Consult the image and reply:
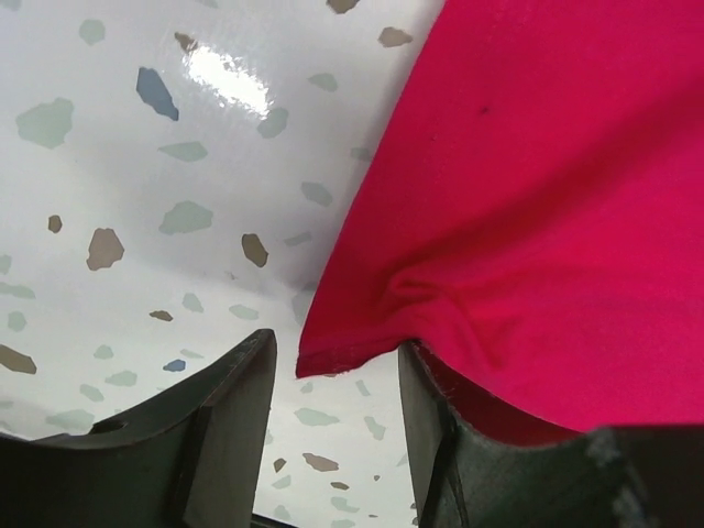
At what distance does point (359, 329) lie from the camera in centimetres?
16.1

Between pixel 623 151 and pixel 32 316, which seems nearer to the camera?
pixel 623 151

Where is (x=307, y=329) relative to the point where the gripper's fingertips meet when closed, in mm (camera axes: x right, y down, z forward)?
(-11, -1, 14)

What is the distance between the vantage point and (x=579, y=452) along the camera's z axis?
3.7cm

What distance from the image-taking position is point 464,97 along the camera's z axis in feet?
0.40

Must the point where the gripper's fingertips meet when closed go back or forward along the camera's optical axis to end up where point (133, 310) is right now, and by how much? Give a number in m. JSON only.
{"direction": "forward", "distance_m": 0.022}

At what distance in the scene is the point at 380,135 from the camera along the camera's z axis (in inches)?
5.22

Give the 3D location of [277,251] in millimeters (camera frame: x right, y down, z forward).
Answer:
(-29, -6, 155)

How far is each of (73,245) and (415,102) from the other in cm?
13.1

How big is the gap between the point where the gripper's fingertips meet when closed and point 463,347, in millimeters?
53

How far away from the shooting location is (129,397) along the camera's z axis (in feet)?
0.65

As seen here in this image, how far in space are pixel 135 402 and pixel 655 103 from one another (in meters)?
0.23

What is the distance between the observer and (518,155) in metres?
0.13

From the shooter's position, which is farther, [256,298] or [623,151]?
[256,298]

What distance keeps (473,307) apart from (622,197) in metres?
0.06

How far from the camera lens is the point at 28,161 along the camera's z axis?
13.8 cm

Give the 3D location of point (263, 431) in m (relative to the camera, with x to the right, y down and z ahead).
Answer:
(-0.028, 0.048, 0.125)

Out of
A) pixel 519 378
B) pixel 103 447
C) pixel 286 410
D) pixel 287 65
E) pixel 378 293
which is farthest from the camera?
pixel 286 410

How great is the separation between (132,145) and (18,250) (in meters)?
0.07

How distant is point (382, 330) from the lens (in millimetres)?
161

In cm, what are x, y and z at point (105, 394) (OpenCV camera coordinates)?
(-11.8, 5.9, 19.6)

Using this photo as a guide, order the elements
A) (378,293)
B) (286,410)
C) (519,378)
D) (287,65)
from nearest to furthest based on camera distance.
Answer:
1. (287,65)
2. (378,293)
3. (519,378)
4. (286,410)

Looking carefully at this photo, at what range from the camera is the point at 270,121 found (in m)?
0.13

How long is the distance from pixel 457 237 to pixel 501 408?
0.07 meters

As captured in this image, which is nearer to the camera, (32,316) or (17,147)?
(17,147)

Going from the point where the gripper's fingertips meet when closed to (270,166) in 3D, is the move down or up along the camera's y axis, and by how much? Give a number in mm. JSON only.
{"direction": "up", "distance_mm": 57}

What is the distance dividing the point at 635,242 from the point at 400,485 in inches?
6.64
